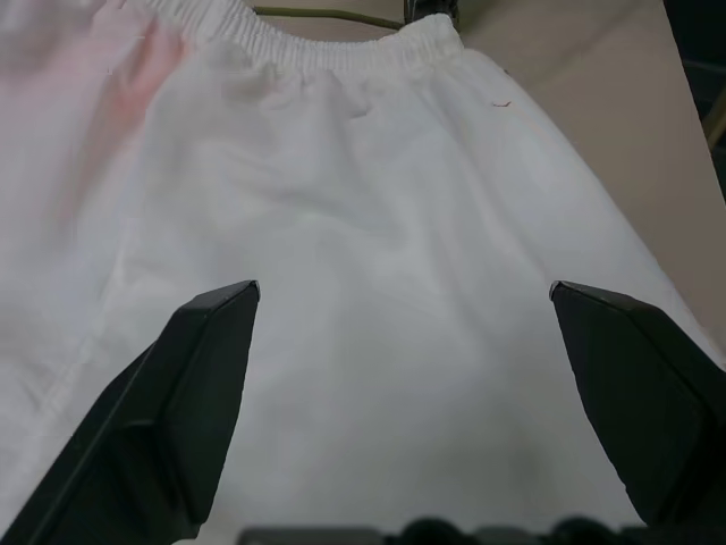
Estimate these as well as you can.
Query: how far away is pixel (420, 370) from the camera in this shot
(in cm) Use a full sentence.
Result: The z-distance from the camera to pixel (420, 370) is 15.0 cm.
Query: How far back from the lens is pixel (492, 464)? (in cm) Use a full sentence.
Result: Relative to the camera, pixel (492, 464) sits at a depth of 12.6 cm.
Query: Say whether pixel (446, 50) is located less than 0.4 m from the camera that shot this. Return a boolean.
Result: true
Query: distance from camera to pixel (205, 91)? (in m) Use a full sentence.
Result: The depth of pixel (205, 91) is 0.231 m.
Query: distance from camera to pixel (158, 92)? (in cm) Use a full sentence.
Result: Pixel (158, 92) appears at a camera distance of 23.6 cm.
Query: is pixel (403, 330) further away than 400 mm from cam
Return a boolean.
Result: false
